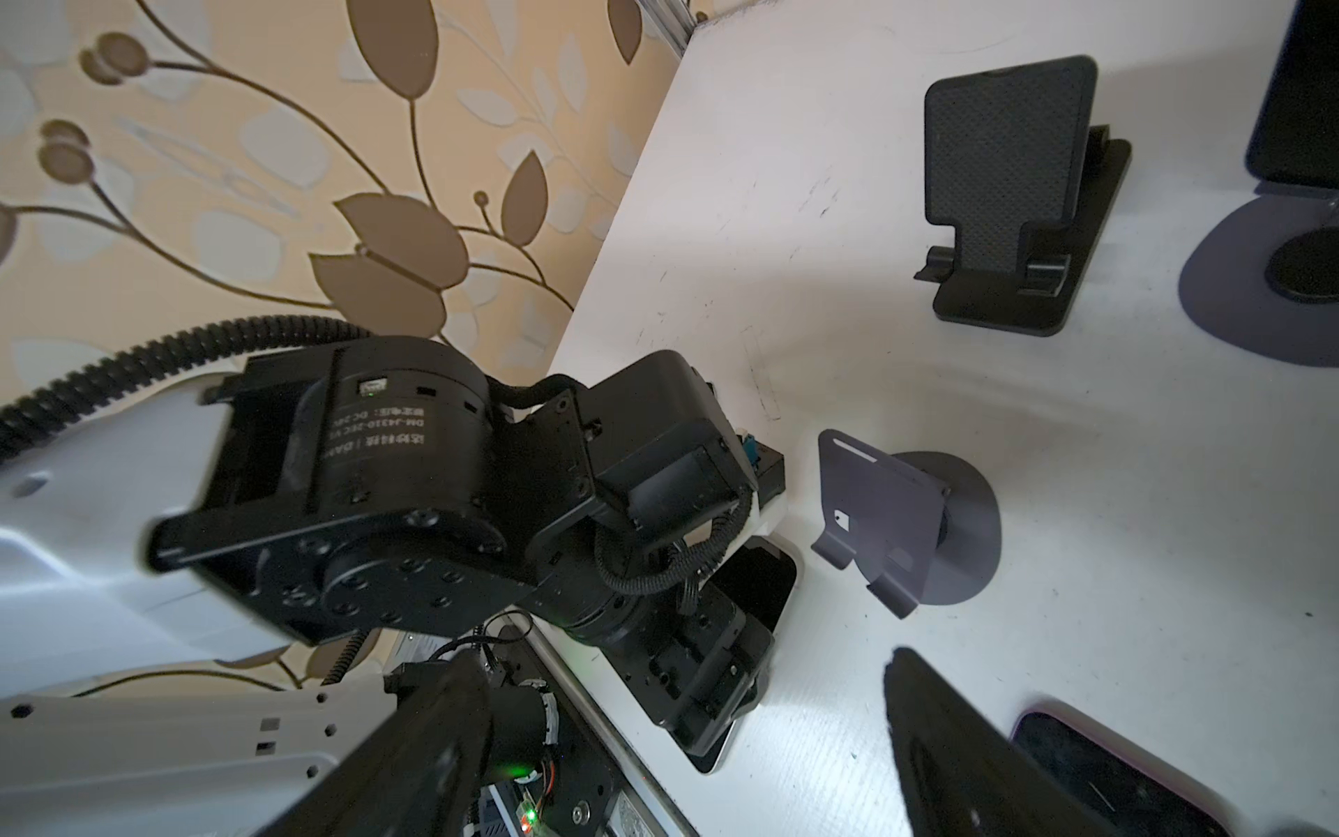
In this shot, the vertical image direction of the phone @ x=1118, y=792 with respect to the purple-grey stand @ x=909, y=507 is down.
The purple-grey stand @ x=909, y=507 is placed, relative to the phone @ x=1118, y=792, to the left in this shot.
